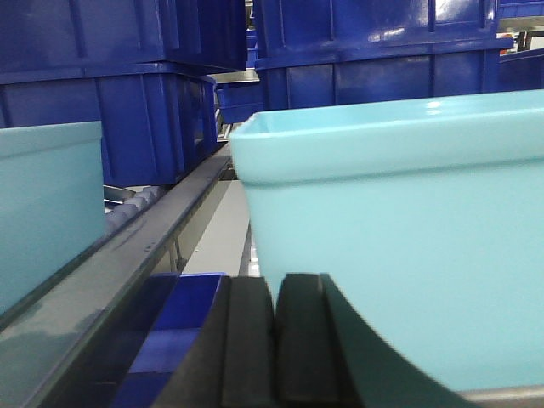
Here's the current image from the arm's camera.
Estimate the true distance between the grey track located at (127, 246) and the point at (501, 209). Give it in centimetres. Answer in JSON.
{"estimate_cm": 27.8}
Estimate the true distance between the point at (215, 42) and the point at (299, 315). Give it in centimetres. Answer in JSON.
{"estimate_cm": 70.6}
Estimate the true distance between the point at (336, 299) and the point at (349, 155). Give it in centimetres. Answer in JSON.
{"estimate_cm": 7.2}
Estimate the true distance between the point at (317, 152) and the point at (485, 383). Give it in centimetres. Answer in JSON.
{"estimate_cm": 15.7}
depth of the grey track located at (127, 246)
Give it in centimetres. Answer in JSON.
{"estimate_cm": 34.8}
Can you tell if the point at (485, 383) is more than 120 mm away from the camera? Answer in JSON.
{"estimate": true}
